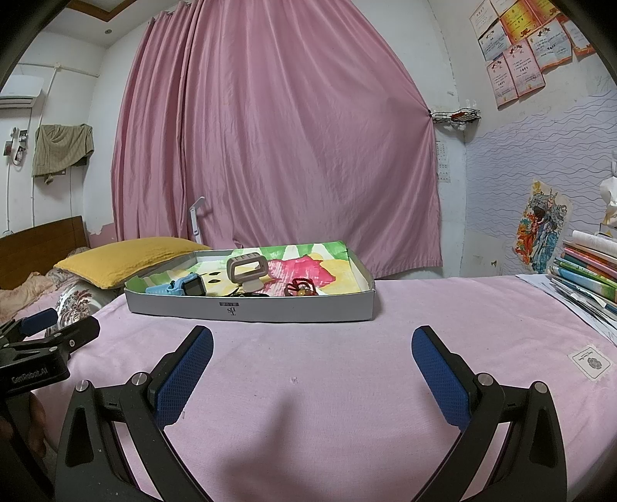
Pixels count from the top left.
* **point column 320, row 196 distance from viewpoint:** 1320 mm.
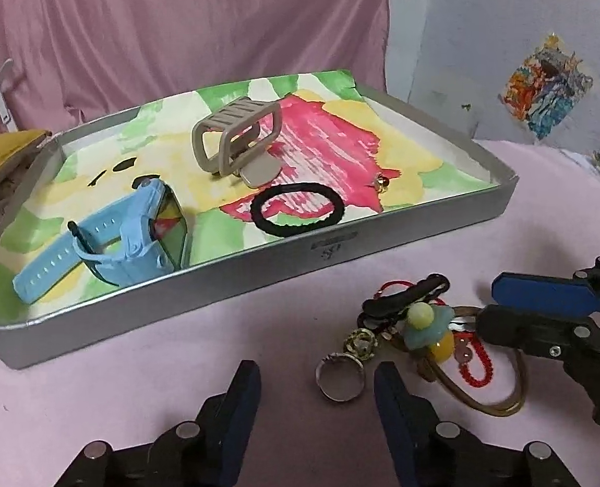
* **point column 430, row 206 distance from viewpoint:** 158 mm.
